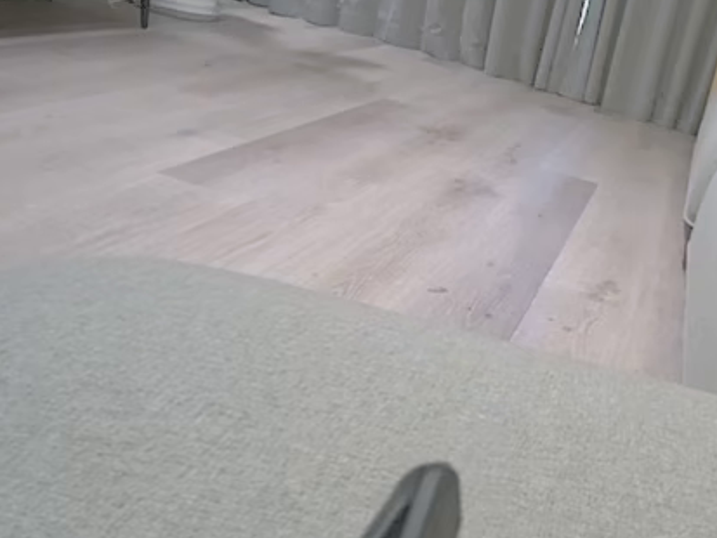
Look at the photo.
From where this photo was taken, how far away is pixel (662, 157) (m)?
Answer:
2.86 meters
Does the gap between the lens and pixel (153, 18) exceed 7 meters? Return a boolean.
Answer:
false
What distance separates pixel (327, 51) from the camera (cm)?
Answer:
333 centimeters
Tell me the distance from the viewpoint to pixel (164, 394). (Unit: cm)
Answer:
33 centimeters
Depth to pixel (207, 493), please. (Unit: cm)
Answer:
27 centimeters
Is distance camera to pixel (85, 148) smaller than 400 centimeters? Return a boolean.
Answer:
true
